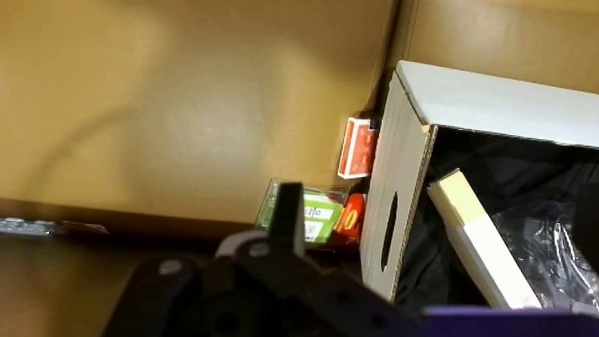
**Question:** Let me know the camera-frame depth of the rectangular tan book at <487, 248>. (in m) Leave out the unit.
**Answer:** 0.479

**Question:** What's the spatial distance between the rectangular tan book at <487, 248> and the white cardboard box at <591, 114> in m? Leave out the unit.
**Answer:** 0.243

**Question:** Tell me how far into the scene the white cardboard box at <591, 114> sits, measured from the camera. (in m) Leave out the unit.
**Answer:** 0.575

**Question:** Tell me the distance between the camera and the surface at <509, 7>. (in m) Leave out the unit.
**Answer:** 0.671

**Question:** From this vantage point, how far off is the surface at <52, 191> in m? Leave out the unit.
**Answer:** 0.732

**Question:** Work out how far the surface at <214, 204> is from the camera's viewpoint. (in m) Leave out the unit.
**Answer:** 0.740

